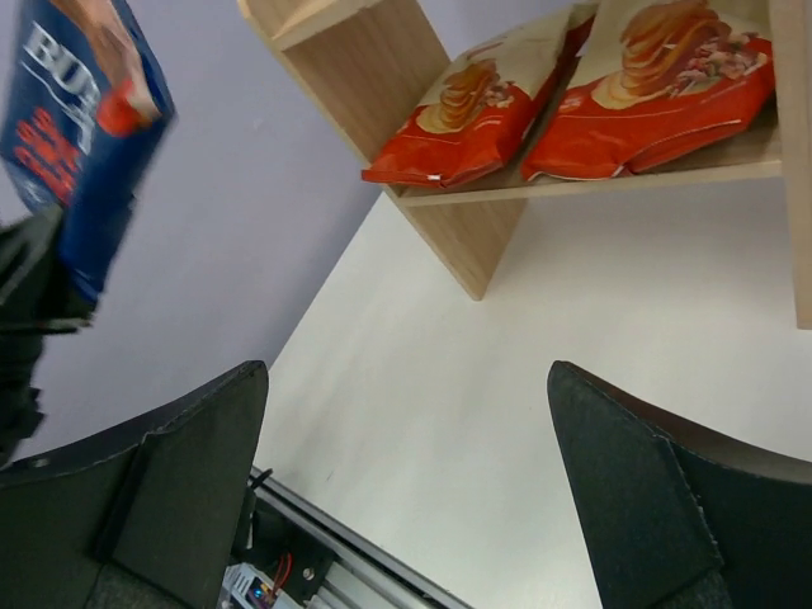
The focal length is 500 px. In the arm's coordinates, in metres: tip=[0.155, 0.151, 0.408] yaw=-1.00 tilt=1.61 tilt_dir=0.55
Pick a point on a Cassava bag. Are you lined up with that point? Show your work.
Cassava bag: pixel (89, 111)
Spot straight below the gripper: below the picture
Gap right in the picture ≈ -0.128 m
Gap up in the picture ≈ 0.157 m
Picture right, in the arm's axes = (cos(yaw), sin(yaw)) = (cos(-1.00), sin(-1.00)) = (0.540, -0.841)
Picture up, in the arm's axes = (-sin(yaw), cos(yaw)) = (0.841, 0.540)
Move = gap right * picture right + gap up * picture up = -0.128 * (0.540, -0.841) + 0.157 * (0.841, 0.540) = (0.063, 0.192) m
Target = tip + move = (0.155, 0.151) + (0.063, 0.192) = (0.218, 0.343) m
Distance to move = sqrt(0.063^2 + 0.192^2) = 0.202 m
Lined up (within 0.02 m)? 0.202 >= 0.02, so no
